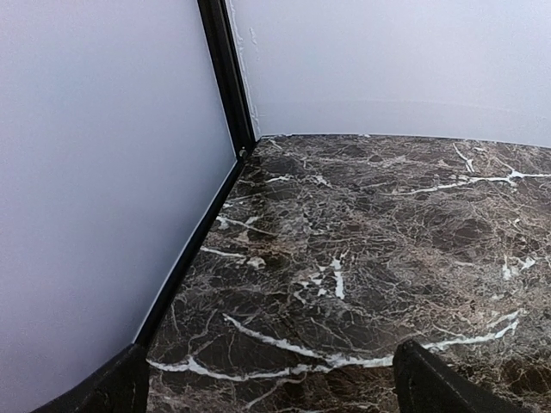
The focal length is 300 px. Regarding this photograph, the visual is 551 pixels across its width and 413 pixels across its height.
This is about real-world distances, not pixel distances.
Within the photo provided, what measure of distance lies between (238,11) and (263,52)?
0.237 feet

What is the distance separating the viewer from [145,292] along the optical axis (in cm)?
26.8

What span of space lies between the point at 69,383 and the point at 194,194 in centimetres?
25.7

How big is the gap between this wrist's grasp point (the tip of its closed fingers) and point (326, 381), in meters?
0.096

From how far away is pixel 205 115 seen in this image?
1.261ft

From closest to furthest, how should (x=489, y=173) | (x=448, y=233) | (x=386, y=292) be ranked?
1. (x=386, y=292)
2. (x=448, y=233)
3. (x=489, y=173)

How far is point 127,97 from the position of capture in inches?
9.45

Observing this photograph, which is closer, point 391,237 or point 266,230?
point 391,237

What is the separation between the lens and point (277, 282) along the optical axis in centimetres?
23.2

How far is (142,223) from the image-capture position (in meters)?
0.270

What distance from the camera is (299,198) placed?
1.023 ft

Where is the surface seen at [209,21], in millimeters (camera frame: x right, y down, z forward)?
(-83, -262, 354)

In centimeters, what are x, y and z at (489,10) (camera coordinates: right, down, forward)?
(29.2, -26.0, 25.2)

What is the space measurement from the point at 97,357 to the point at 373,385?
0.214 meters

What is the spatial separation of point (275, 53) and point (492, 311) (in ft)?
1.324

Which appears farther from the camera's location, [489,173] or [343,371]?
[489,173]

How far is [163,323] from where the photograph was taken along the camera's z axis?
0.216 m

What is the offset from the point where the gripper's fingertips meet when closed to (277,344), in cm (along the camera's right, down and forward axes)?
(0.4, 4.1, 9.7)

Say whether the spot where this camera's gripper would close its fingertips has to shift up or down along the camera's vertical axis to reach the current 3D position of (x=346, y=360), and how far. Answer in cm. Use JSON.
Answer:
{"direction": "down", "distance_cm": 4.6}

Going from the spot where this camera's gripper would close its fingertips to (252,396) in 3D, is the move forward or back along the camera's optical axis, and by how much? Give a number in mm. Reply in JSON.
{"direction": "forward", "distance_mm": 70}

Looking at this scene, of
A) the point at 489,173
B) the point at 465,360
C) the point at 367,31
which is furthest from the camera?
the point at 367,31

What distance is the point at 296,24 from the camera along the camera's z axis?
35.2cm

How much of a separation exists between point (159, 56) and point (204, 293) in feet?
0.815

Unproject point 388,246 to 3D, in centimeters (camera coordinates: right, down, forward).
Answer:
(10.4, 3.4, 23.9)

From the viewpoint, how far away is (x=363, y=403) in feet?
0.479

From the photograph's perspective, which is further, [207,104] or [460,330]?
[207,104]

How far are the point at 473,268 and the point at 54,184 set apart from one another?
33.0 cm
